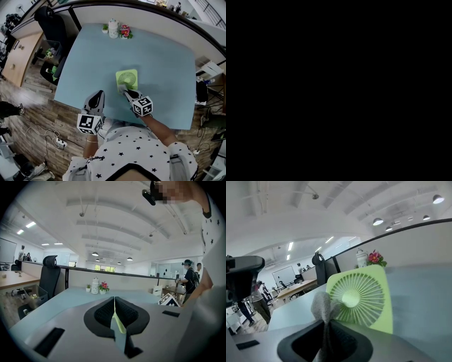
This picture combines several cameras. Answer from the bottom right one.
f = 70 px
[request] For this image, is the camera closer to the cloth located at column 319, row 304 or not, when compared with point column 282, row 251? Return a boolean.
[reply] true
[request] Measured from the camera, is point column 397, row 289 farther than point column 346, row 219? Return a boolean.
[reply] false
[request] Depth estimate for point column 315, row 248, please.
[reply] about 5.24 m
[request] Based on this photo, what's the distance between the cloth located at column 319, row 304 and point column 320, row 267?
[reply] about 0.88 m
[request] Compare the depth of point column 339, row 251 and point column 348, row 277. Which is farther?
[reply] point column 339, row 251
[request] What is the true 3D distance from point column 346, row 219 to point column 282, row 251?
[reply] about 4.14 m
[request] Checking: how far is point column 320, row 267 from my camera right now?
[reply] about 0.96 m
